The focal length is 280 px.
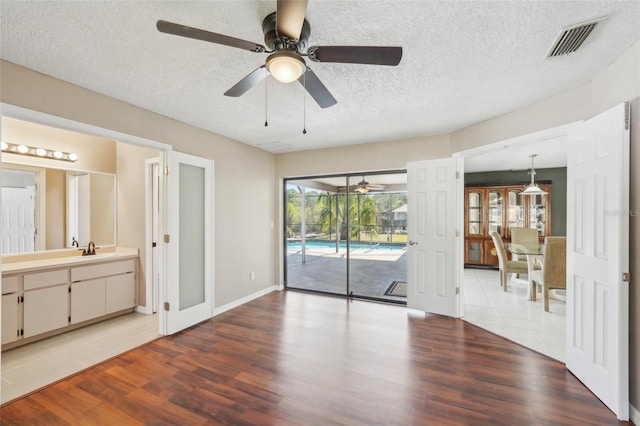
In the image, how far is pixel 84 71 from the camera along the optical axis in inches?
89.3

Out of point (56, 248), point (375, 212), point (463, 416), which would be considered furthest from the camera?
point (375, 212)

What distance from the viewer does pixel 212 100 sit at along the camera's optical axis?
283 centimetres

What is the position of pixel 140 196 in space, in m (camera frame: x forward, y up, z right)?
(3.99, 0.24, -2.56)

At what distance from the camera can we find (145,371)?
253 cm

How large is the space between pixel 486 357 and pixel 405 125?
107 inches

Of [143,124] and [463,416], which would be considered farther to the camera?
[143,124]

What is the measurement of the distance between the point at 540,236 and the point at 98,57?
828 centimetres

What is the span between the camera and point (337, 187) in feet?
18.3

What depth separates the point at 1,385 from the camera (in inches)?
90.1

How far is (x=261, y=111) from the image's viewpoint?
122 inches

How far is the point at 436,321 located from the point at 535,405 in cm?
161

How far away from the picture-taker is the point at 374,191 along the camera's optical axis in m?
5.32

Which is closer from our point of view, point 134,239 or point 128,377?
point 128,377

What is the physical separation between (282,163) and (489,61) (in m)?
3.71

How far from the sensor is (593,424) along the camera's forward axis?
73.9 inches

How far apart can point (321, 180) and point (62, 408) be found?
4.54m

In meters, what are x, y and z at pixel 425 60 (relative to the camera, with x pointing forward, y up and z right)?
(2.07, 1.13, 0.78)

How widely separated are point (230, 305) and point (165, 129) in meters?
2.58

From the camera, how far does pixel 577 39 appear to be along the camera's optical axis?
1813 millimetres

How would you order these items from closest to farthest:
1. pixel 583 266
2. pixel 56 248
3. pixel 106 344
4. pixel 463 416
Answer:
1. pixel 463 416
2. pixel 583 266
3. pixel 106 344
4. pixel 56 248

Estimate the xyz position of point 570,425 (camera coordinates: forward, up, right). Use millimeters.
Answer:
(1871, -1419, 1673)

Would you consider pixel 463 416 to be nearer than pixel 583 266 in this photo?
Yes
